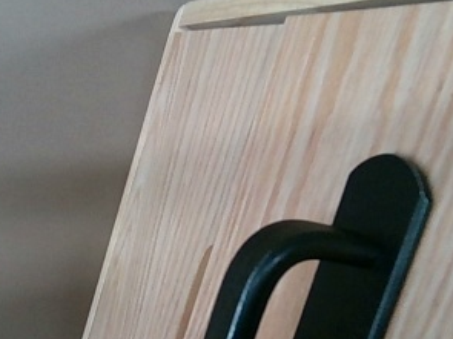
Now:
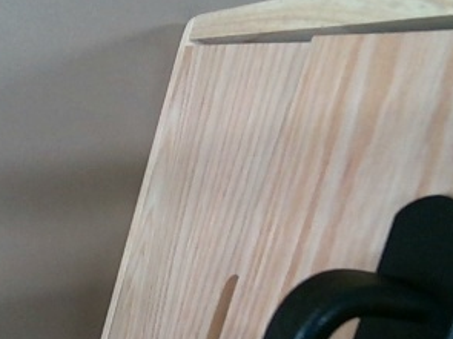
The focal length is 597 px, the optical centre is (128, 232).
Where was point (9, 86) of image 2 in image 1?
[4, 67]
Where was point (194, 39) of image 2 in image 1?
[183, 25]
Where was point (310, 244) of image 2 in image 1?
[277, 209]
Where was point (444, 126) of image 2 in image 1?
[395, 93]
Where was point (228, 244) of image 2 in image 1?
[206, 216]
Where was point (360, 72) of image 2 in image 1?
[326, 48]
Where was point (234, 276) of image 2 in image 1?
[211, 246]
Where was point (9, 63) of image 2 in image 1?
[5, 45]
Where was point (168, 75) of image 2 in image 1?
[158, 61]
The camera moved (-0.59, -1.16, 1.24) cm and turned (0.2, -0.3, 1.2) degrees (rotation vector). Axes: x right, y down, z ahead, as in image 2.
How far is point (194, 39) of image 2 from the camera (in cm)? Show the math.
Match in image 1: (183, 25)
Lens distortion: small
Corrected for the turn = (183, 25) rotated by (-0.2, 0.3, -1.2) degrees = (182, 26)
Disparity in y = 26 - 39 = -13 px
Pixels from centre = 26 - 232 = -206 px
Depth = (focal length · move down - pixels from centre · move ahead) / disparity = (597 · (-1.16) - (-206) · 1.24) / (-13) = (-692.52 - (-255.44)) / (-13) = -437.08 / (-13) = 33.6 cm
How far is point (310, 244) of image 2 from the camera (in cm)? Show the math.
Match in image 1: (277, 209)
Lens distortion: small
Corrected for the turn = (277, 209) rotated by (-0.2, 0.3, -1.2) degrees = (280, 208)
Disparity in y = 208 - 244 = -36 px
Pixels from centre = 208 - 232 = -24 px
Depth = (focal length · move down - pixels from centre · move ahead) / disparity = (597 · (-1.16) - (-24) · 1.24) / (-36) = (-692.52 - (-29.76)) / (-36) = -662.76 / (-36) = 18.4 cm
